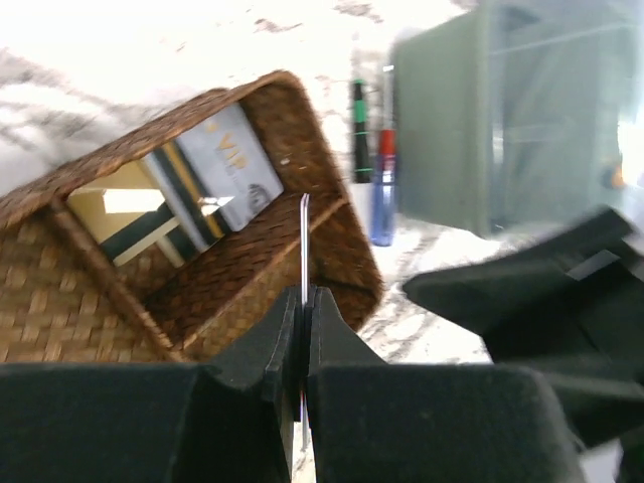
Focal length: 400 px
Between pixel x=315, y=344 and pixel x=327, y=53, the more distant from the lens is pixel x=327, y=53.
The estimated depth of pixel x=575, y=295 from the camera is 209 millimetres.
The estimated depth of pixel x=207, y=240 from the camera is 284 millimetres.
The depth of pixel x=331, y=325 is 103 millimetres.
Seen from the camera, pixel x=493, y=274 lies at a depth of 201 millimetres.
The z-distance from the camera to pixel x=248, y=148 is 295 millimetres.
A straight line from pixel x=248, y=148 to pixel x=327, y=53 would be 130 millimetres long.
